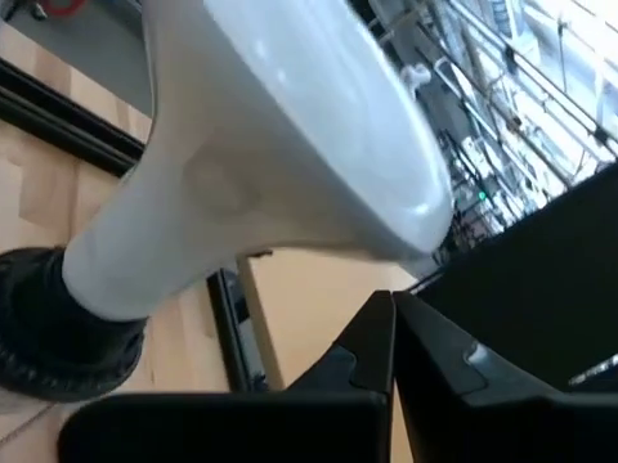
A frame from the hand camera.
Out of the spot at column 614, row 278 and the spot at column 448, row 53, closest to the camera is the spot at column 614, row 278.
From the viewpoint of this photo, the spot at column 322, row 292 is 0.8 meters away.
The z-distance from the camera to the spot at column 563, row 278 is 1.1 meters.
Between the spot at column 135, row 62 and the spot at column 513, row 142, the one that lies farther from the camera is the spot at column 513, row 142.
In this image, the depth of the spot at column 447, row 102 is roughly 4.8 meters.
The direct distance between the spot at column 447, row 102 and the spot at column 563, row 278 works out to 4.2 meters.
